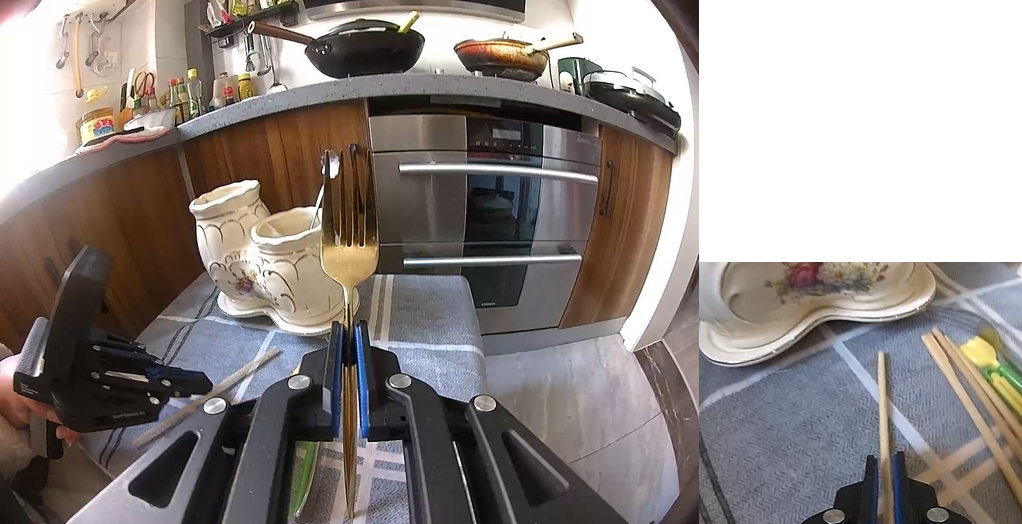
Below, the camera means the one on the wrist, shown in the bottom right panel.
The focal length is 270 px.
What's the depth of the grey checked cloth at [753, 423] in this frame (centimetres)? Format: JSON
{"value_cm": 16.2}
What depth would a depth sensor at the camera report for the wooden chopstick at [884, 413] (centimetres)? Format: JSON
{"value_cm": 15.9}
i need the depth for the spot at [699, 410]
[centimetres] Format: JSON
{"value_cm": 16.7}
